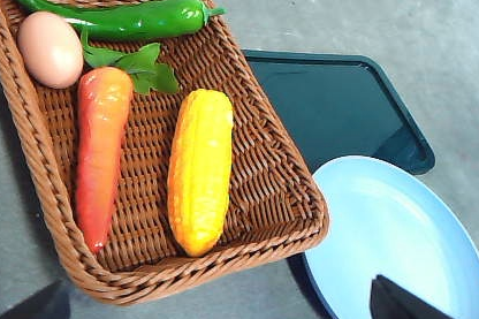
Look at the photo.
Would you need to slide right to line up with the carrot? No
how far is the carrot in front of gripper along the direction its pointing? ~22.9 centimetres
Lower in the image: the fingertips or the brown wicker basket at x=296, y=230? The fingertips
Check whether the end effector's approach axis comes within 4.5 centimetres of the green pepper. No
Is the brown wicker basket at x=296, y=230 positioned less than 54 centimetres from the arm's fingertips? Yes
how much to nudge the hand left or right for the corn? Left: 1.6 centimetres
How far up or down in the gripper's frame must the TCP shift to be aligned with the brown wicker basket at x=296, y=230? Down: 9.8 centimetres
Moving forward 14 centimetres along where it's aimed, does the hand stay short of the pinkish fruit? Yes
